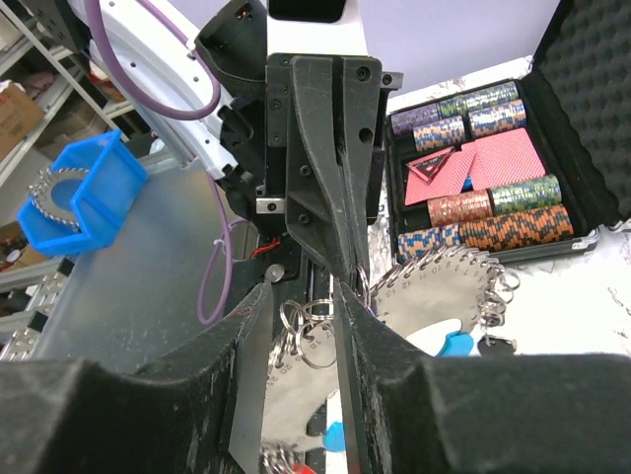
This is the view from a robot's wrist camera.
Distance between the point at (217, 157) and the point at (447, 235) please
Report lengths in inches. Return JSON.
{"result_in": 11.1}

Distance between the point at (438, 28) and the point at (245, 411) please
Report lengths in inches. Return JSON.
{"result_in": 27.0}

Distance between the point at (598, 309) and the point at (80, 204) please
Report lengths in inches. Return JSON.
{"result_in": 30.6}

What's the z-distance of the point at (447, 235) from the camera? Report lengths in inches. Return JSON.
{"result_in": 16.8}

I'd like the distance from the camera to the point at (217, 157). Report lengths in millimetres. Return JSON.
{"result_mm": 467}

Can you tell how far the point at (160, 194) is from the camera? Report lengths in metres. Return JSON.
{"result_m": 0.795}

